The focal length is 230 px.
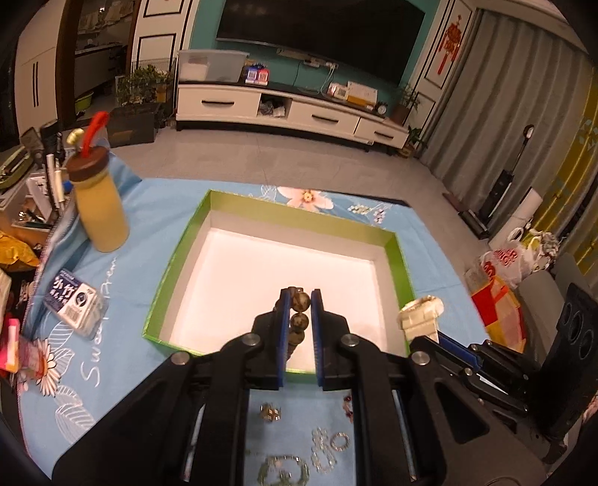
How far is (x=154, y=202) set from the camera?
333 mm

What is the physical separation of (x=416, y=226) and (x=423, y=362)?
501 millimetres

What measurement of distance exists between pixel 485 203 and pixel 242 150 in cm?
206.0

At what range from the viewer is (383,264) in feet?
1.107

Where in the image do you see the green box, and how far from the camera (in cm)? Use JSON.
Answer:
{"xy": [175, 254], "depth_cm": 20.4}

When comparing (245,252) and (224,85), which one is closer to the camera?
(245,252)

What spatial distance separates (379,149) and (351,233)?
84.63 inches

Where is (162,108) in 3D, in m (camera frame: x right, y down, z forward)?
(-1.025, -0.960, 1.303)

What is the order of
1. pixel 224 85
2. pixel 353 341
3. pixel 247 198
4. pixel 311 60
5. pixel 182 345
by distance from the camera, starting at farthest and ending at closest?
pixel 311 60
pixel 224 85
pixel 247 198
pixel 182 345
pixel 353 341

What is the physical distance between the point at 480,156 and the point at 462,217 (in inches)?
27.35

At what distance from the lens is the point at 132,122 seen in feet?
3.542

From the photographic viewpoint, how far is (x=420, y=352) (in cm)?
6.7

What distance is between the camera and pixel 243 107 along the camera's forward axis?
142.6 centimetres

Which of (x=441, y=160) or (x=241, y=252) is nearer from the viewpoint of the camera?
(x=241, y=252)

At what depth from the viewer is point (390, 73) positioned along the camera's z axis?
1616mm

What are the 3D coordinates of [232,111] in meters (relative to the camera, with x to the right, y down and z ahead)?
(-0.479, -0.898, 1.431)

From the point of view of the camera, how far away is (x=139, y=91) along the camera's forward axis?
1120mm

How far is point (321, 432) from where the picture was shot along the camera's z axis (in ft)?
0.582
